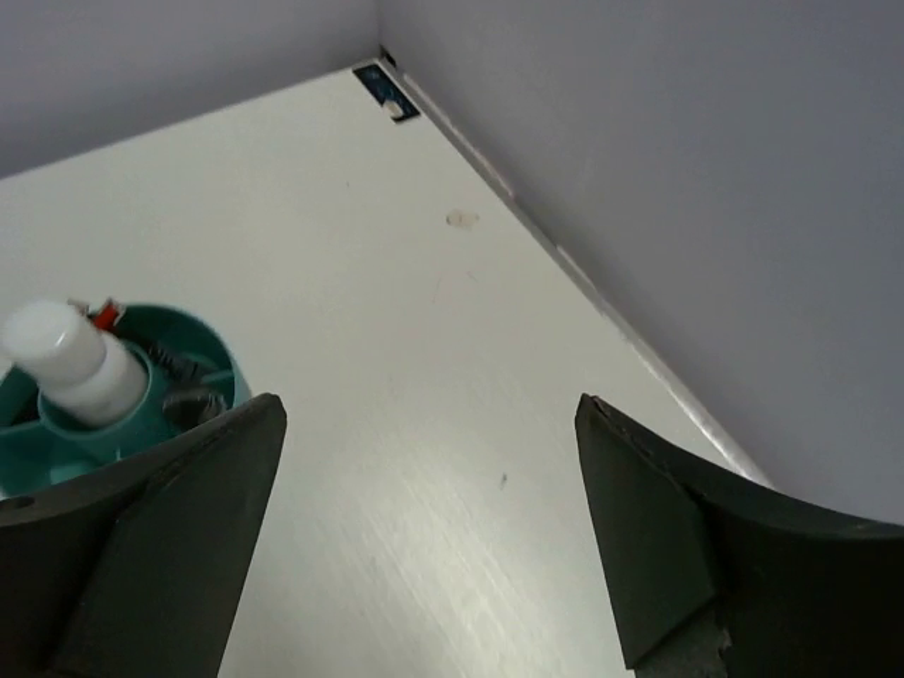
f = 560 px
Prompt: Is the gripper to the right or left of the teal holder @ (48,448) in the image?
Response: right

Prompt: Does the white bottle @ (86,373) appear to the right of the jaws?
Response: no

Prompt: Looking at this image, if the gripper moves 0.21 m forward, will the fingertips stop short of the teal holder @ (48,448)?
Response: no

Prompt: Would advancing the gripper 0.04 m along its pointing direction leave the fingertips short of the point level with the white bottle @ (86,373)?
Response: yes

